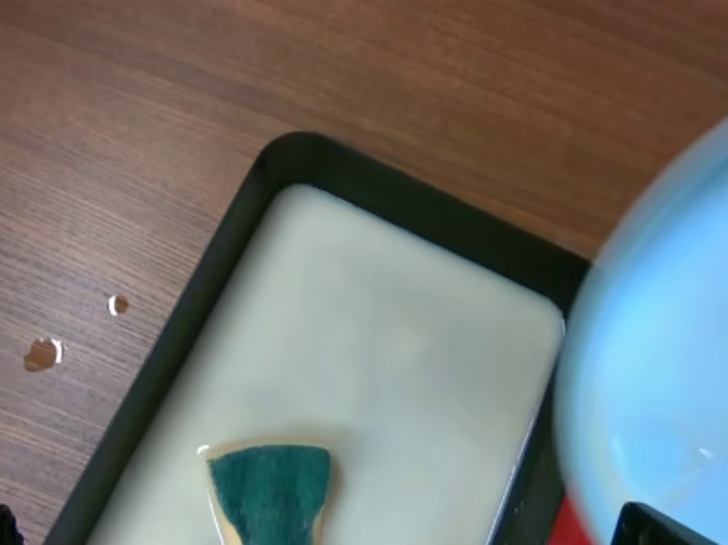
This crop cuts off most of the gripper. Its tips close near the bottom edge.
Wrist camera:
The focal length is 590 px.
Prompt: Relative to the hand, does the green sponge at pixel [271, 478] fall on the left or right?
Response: Confirmed: left.

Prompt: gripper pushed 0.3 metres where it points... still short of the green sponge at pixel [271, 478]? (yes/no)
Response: no

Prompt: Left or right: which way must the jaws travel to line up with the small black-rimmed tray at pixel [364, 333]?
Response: Right, no doubt.

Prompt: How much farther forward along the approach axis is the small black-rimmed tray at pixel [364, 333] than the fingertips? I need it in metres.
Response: 0.199 metres along the approach axis.

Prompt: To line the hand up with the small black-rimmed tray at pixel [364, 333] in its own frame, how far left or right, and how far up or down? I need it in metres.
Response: Go 0.023 metres right and 0.063 metres down.

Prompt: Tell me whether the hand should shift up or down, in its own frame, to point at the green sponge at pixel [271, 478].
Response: Move the gripper down.

